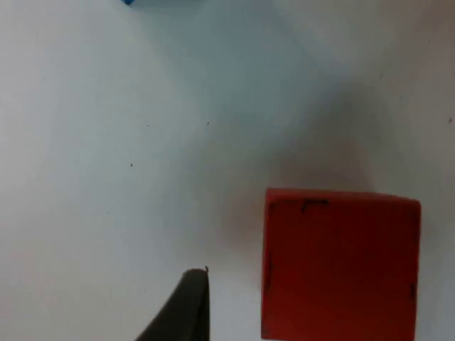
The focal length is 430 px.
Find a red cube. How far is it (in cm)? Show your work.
Position in the image: (340, 263)
Edge pixels: (262, 263), (417, 271)
Size in the image = sqrt((417 - 262)^2 + (271 - 263)^2) = 155 px
True size: about 4.7 cm
Distance = focal length * true size / size in the image = 430 * 4.7 / 155 = 13.0 cm
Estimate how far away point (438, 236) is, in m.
0.19
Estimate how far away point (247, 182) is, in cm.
19.2
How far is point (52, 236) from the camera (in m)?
0.20
